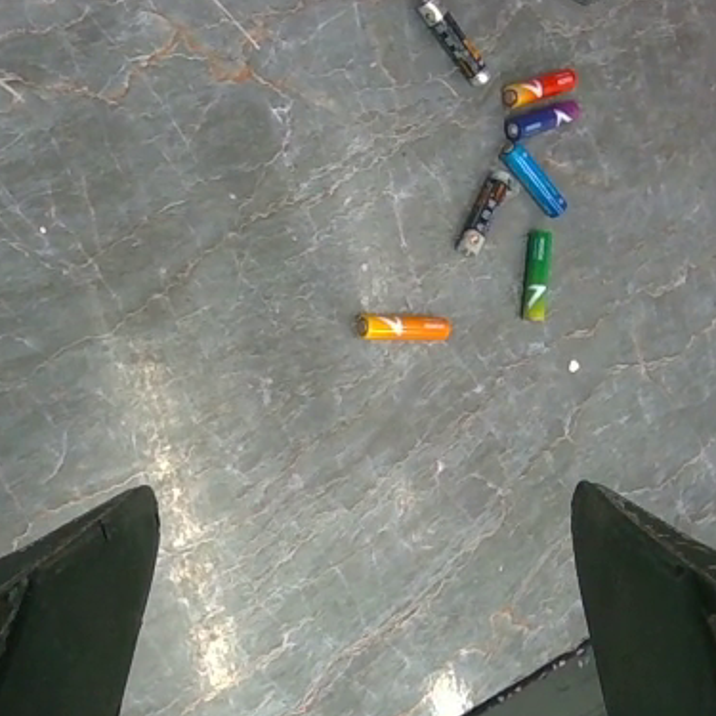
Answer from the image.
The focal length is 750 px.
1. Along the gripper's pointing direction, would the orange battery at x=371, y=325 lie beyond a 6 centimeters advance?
Yes
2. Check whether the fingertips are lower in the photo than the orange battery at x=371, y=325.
Yes
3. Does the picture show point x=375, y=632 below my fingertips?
Yes
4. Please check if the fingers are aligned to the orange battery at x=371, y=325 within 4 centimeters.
No
